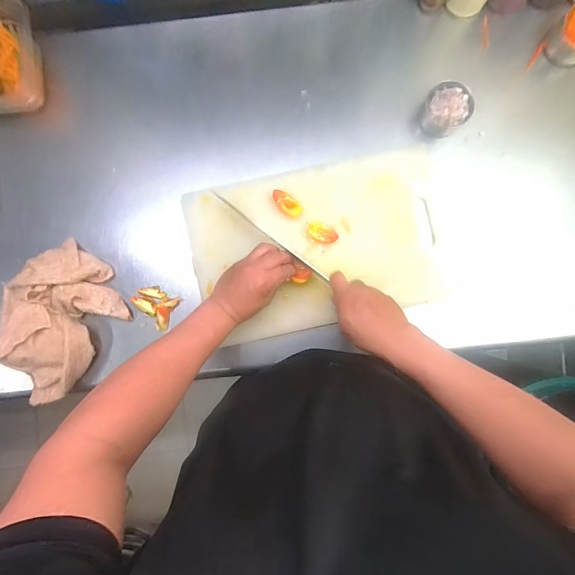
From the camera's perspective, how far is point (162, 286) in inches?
20.77

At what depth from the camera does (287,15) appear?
20.84 inches

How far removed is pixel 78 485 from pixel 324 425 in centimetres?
19.1

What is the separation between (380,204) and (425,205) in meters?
0.070

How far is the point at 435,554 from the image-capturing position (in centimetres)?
17.8

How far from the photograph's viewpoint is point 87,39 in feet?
1.723

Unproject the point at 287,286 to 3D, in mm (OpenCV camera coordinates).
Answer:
(0, -2, 518)

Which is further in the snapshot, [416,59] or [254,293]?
[416,59]

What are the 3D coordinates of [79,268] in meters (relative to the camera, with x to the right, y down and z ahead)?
(-0.316, -0.029, 0.497)

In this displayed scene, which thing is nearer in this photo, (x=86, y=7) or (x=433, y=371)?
(x=433, y=371)

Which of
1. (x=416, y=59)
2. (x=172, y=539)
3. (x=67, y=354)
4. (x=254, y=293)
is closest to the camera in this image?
(x=172, y=539)

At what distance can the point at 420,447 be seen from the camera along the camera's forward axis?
275mm

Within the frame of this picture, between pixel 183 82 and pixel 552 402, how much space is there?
3.276 feet

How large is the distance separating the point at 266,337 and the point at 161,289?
0.187 meters

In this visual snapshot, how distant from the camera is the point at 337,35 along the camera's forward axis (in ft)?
1.758

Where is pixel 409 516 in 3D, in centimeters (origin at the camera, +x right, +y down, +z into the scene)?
(7.5, 14.0, 20.1)

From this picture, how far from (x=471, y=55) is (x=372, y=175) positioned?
257 millimetres

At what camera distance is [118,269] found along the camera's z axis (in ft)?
1.721

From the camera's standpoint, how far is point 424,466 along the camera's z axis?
249mm

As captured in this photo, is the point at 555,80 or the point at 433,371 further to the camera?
the point at 555,80

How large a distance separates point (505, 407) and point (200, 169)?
0.527 m

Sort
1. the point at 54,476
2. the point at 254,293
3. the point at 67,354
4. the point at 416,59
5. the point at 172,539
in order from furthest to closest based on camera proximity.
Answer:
the point at 416,59 → the point at 67,354 → the point at 254,293 → the point at 54,476 → the point at 172,539

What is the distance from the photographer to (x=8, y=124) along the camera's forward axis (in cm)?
54.0
